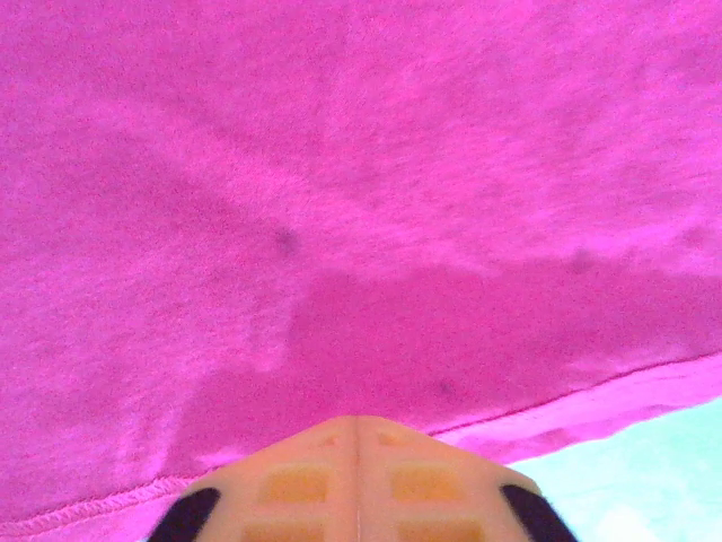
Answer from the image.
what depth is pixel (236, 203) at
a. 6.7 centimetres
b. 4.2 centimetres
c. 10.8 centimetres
c

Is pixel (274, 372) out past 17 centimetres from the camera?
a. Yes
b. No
b

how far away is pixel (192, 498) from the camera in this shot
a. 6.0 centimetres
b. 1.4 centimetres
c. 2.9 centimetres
a

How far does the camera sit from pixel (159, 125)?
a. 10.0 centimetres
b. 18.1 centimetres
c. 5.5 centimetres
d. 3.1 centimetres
a

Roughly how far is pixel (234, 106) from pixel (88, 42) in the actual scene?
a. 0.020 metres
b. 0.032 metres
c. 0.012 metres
b

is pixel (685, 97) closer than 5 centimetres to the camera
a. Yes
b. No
b

